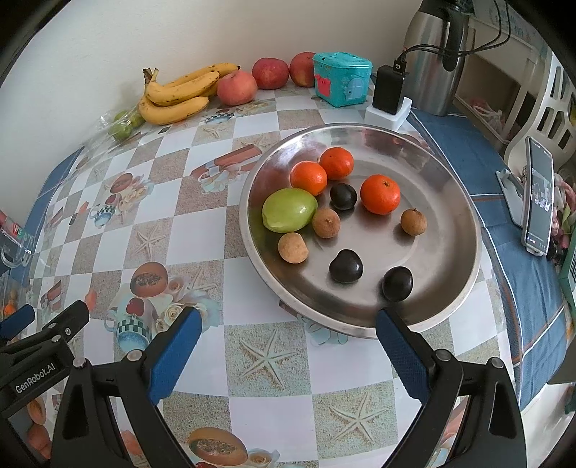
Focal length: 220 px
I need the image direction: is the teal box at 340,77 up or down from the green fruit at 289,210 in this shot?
up
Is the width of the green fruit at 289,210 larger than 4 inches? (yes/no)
No
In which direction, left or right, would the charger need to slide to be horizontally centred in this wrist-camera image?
left
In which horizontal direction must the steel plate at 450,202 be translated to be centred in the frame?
left
